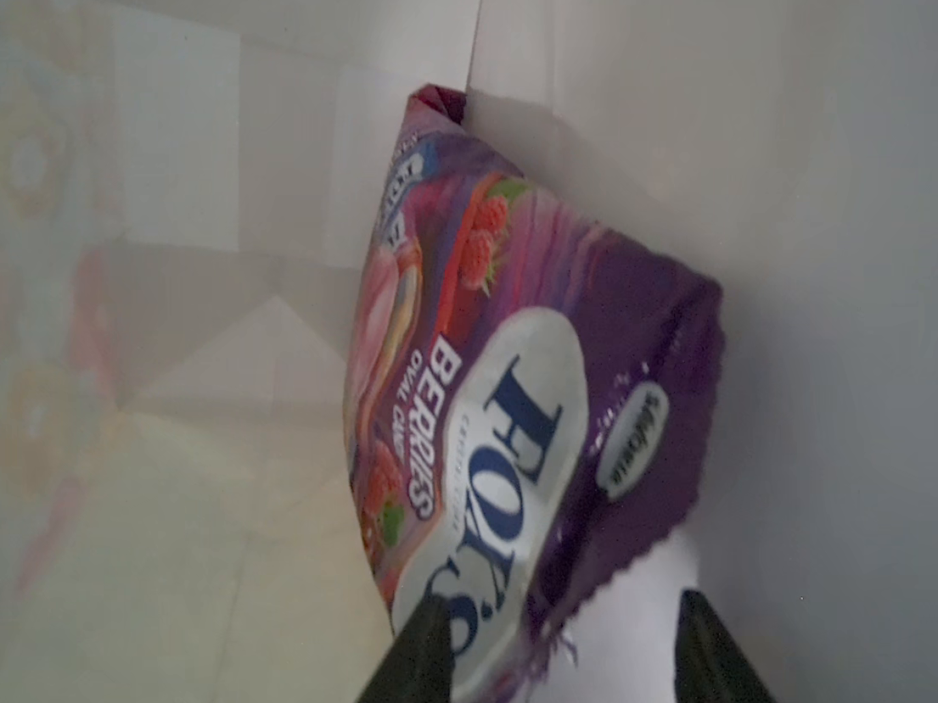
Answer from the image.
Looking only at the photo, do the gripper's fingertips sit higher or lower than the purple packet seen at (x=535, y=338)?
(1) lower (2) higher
(1) lower

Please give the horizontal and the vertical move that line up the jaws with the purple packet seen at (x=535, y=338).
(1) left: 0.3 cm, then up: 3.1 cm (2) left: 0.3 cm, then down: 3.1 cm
(1) left: 0.3 cm, then up: 3.1 cm

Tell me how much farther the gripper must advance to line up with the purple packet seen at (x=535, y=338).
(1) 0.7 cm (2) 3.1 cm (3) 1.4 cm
(2) 3.1 cm

